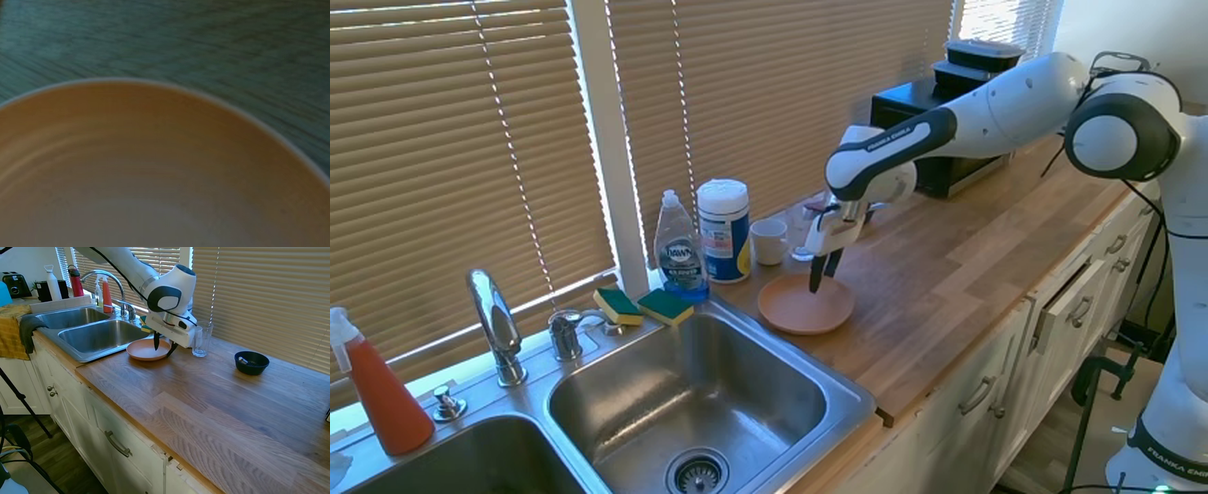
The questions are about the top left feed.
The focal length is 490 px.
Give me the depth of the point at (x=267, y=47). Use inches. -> 6.2 in
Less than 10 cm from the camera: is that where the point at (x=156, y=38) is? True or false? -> False
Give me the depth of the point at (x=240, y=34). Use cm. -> 16.2 cm
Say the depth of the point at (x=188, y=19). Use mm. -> 170 mm
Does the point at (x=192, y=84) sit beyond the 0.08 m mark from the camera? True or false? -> True
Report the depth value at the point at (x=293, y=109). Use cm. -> 15.1 cm
